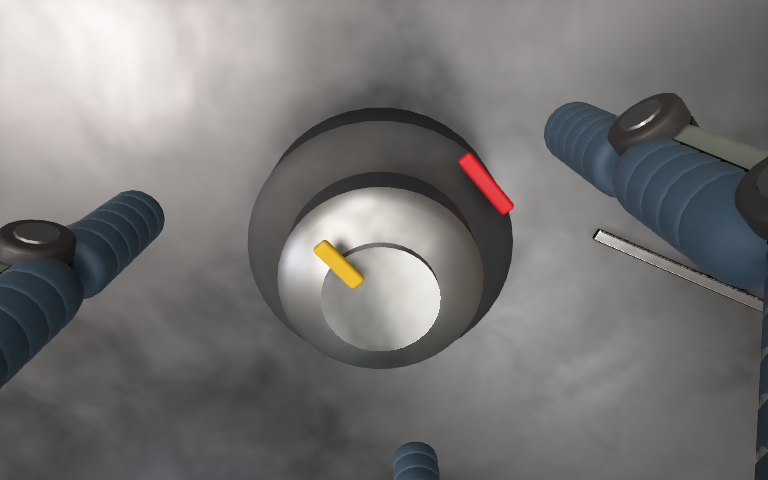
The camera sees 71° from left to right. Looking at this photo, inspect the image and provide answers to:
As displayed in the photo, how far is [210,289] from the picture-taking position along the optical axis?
262mm

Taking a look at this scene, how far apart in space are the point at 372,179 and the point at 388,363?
71mm

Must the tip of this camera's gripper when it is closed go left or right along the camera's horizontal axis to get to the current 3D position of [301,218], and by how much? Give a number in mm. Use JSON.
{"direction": "left", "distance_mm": 26}

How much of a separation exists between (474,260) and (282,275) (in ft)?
0.227

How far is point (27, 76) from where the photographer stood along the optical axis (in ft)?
0.725

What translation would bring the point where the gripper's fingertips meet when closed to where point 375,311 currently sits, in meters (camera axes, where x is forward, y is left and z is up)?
(0.023, 0.000, -0.012)

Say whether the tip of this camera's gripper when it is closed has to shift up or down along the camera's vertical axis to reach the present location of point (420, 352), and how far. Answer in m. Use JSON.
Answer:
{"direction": "down", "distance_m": 0.030}

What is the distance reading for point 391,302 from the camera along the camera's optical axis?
188 mm

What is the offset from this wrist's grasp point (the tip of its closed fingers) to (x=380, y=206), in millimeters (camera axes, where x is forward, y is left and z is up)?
(15, -2, 25)

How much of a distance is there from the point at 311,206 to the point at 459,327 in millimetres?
71

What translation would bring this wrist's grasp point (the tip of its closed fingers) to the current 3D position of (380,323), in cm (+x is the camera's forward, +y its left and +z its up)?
(2.5, -0.2, -1.6)

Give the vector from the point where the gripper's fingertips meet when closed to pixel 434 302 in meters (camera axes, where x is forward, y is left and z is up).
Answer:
(0.022, -0.021, -0.009)

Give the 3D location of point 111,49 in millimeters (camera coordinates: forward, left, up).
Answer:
(217, 110, 77)

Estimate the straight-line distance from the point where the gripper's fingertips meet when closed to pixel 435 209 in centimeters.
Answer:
3.6

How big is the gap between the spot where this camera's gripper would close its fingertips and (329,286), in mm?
25

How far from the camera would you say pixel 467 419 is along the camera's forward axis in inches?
11.66

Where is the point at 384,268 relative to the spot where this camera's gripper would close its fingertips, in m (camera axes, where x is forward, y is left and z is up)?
(0.016, -0.003, 0.004)

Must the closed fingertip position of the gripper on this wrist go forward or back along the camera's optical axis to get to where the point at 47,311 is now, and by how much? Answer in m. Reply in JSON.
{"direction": "back", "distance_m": 0.064}

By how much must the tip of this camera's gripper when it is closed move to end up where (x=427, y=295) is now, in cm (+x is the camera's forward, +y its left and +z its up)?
(2.0, -1.8, -0.6)

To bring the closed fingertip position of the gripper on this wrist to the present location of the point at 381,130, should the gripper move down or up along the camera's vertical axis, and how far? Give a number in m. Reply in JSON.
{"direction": "up", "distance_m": 0.054}
